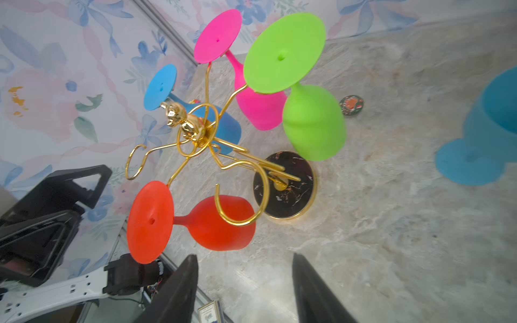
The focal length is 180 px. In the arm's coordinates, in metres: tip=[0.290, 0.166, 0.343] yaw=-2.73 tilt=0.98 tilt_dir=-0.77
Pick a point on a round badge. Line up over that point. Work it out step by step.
Round badge: pixel (352, 102)
Spot straight below the gripper: (330, 252)
Error right in the picture ≈ 0.100 m
Error up in the picture ≈ 0.300 m
Picture right, in the arm's axes = (cos(yaw), sin(yaw)) = (cos(-2.73), sin(-2.73)) = (-0.916, -0.400)
Picture up, in the arm's axes = (-sin(yaw), cos(yaw)) = (0.400, -0.916)
Move = error right × picture right + error up × picture up = 0.100 × (-0.916, -0.400) + 0.300 × (0.400, -0.916) = (0.028, -0.315) m
Target = tip + move = (0.290, 0.166) + (0.028, -0.315) = (0.318, -0.149) m
Length of the move = √(0.028² + (-0.315)²) = 0.316 m
Lined up already (within 0.02 m)? 0.316 ≥ 0.02, so no
